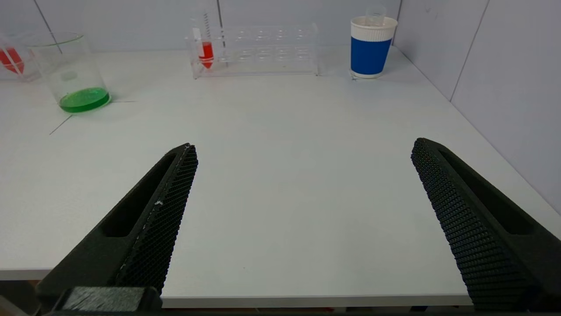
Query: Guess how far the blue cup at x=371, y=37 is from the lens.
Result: 467 mm.
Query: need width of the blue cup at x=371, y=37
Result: 63 mm.
